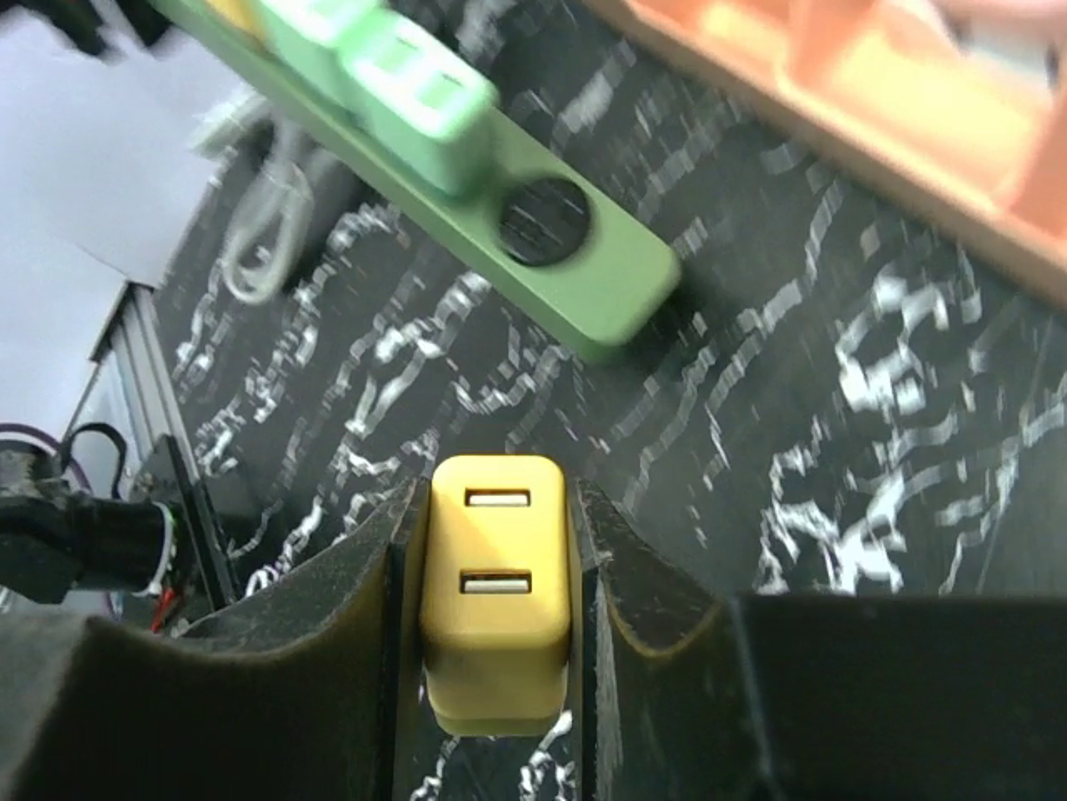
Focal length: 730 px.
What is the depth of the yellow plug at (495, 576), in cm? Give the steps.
Actual size ≈ 4.9 cm
Edges: (495, 456), (495, 735)
Size in pixels = 735 - 456 = 279 px
Distance from the camera = focal length * actual size / size in pixels = 730 * 4.9 / 279 = 12.8 cm
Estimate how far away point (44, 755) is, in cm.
3.2
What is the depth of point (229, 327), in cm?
54.2
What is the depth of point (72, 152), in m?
0.608
